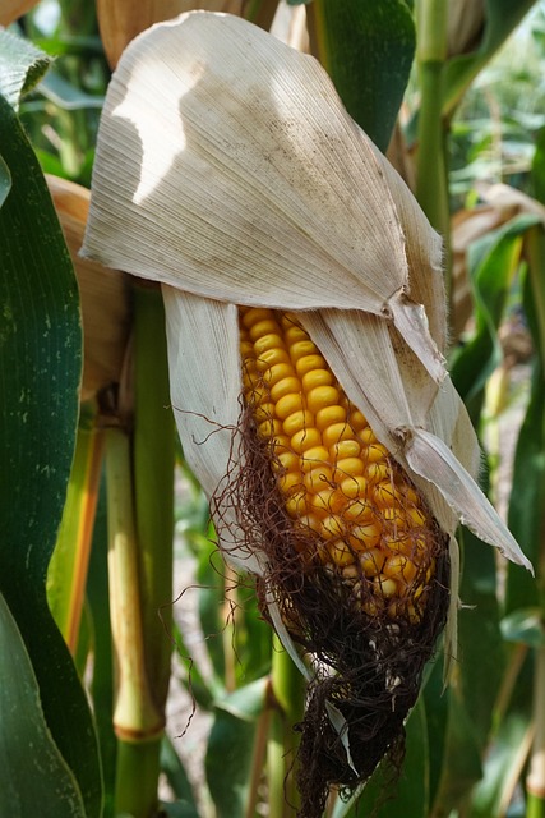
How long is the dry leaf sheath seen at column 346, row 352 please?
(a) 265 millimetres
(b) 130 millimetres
a
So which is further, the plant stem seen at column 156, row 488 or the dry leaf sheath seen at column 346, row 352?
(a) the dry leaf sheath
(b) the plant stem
b
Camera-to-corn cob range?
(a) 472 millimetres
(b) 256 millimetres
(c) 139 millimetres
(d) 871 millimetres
a
